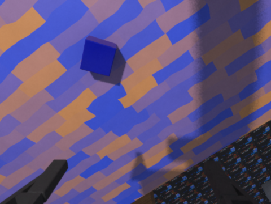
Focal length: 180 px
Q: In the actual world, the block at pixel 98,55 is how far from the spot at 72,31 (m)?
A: 0.064 m
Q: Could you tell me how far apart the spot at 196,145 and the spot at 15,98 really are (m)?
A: 0.378 m
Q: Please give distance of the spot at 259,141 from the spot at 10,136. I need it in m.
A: 1.992 m
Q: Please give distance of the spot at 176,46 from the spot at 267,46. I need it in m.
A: 0.180 m
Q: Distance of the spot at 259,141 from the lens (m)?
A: 1.685 m
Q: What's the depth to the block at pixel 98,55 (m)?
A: 0.257 m
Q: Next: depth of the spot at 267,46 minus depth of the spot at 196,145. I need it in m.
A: -0.093 m
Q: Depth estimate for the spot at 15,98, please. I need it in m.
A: 0.317 m
